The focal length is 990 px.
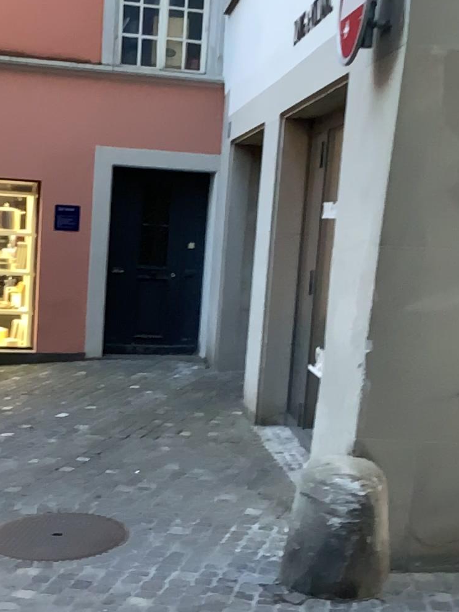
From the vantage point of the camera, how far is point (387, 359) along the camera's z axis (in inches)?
174

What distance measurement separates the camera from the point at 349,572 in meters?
4.16

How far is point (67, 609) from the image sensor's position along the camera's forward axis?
12.8 feet

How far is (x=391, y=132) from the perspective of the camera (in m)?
4.38

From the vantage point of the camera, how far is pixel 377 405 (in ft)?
14.5

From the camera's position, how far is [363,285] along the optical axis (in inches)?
172

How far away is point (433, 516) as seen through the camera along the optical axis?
4.47 metres
